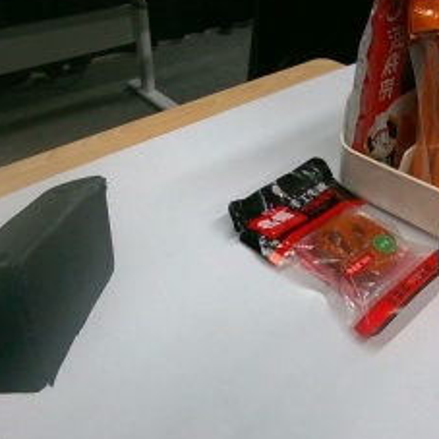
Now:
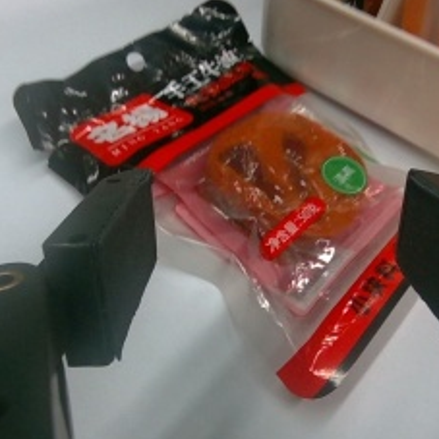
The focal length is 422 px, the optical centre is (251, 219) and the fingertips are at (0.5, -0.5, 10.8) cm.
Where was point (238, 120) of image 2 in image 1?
[330, 218]
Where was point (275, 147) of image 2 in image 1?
[349, 231]
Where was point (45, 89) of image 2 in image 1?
[238, 203]
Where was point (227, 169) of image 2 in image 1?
[327, 240]
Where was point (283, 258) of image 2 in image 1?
[355, 280]
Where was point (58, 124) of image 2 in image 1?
[244, 220]
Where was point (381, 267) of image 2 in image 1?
[404, 286]
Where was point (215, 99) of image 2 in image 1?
[317, 208]
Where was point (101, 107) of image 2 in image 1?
[262, 212]
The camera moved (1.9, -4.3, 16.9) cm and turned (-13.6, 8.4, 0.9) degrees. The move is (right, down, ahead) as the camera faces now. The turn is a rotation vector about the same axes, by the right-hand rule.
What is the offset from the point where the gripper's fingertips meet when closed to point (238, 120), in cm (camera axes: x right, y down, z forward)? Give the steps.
Match in image 1: (330, 218)
Lens distortion: small
With the camera's turn undone = (330, 218) rotated by (13.6, -8.4, -0.9) degrees = (268, 116)
Shift in x = 268 - 238 = 30 px
Pixels from centre = 268 - 251 = 17 px
Depth = (focal length · move right - pixels from centre · move ahead) / shift = (422 · 1.9 - 17 · 16.9) / 30 = (801.8 - 287.3) / 30 = 514.5 / 30 = 17.1 cm
Right of the camera = (x - centre x) · depth / focal length = (238 - 251) · 17.1 / 422 = -0.5 cm
Down from the camera = (y - centre y) · depth / focal length = (120 - 219) · 17.1 / 422 = -4.0 cm
Offset = (right, down, depth) - fingertips = (-0.5, -4.0, 17.1) - (0.5, -0.5, 10.8) = (-1.0, -3.5, 6.3) cm
If I closed now, would that point be between the fingertips? no
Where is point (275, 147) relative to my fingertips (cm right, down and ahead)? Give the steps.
Match in image 1: (349, 231)
Lens distortion: small
With the camera's turn undone = (349, 231) rotated by (13.6, -8.4, -0.9) degrees = (286, 129)
Shift in y = 129 - 147 = -18 px
Pixels from centre = 129 - 219 = -90 px
Depth = (focal length · move down - pixels from centre · move ahead) / shift = (422 · (-4.3) - (-90) · 16.9) / (-18) = (-1814.6 - (-1521)) / (-18) = -293.6 / (-18) = 16.3 cm
Right of the camera = (x - centre x) · depth / focal length = (275 - 251) · 16.3 / 422 = 0.9 cm
Down from the camera = (y - centre y) · depth / focal length = (147 - 219) · 16.3 / 422 = -2.8 cm
Offset = (right, down, depth) - fingertips = (0.9, -2.8, 16.3) - (0.5, -0.5, 10.8) = (0.4, -2.3, 5.5) cm
If I closed now, would that point be between the fingertips? no
